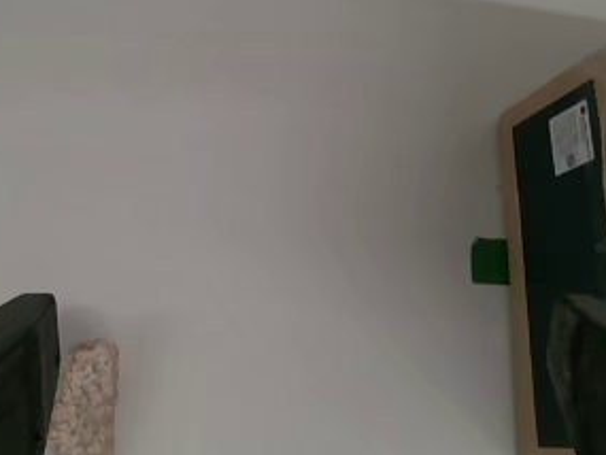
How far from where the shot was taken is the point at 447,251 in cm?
46.2

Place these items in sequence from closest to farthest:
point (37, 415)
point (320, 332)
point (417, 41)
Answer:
point (37, 415)
point (320, 332)
point (417, 41)

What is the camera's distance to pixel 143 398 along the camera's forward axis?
1.295 feet

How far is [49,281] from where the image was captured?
1.284 ft

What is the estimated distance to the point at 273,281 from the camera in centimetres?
42.8

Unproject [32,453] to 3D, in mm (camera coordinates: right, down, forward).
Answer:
(-31, 26, 95)

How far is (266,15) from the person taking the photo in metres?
0.458

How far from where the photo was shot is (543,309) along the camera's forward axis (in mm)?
434

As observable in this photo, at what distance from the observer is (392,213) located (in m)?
0.458

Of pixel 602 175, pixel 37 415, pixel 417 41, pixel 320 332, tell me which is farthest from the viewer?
pixel 417 41

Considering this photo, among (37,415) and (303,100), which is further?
(303,100)

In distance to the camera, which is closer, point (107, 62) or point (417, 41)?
point (107, 62)

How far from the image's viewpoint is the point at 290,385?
1.377 ft

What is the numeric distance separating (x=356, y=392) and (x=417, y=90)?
171 millimetres

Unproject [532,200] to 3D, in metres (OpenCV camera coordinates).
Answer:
(0.117, -0.014, 0.446)

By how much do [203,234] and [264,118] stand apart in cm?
7.3

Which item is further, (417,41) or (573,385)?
(417,41)

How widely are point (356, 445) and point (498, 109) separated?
0.678 ft

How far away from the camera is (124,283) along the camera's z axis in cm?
40.3

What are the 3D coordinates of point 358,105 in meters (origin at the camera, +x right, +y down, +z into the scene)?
(0.029, -0.067, 0.465)

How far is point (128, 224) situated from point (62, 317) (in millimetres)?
56

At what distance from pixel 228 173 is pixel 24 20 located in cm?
13.0

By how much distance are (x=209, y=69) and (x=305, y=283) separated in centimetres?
12.3
